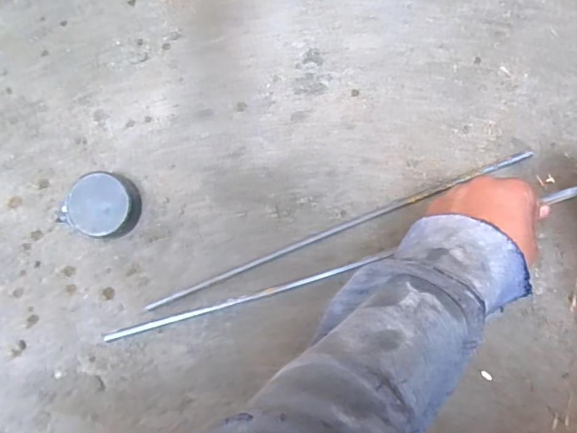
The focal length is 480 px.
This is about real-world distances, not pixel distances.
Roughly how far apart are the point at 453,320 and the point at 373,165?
0.718 ft

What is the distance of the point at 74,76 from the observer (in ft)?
1.618

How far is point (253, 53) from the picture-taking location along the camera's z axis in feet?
1.565

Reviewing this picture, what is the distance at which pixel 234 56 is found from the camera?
480 mm

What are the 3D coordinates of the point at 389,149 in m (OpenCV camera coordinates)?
(0.099, -0.066, 0.467)

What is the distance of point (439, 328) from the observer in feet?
0.907

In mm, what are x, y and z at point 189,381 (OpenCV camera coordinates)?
(-100, 167, 484)

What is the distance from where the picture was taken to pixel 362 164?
0.470 meters

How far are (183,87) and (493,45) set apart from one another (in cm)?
30.7

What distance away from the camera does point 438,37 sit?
46.2 cm

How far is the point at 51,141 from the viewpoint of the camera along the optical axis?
50.0cm

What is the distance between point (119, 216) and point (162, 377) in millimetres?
170

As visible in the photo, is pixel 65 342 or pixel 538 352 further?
pixel 65 342

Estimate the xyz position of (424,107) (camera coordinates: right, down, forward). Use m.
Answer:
(0.132, -0.106, 0.464)

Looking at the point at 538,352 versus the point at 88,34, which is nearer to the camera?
the point at 538,352

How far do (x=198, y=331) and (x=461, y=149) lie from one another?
0.316 meters

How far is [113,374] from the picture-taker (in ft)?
1.613

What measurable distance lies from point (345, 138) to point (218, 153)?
128 millimetres

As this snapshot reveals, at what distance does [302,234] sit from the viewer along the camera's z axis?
47.4 centimetres

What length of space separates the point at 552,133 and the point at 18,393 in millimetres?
601

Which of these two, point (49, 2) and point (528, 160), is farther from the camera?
point (49, 2)
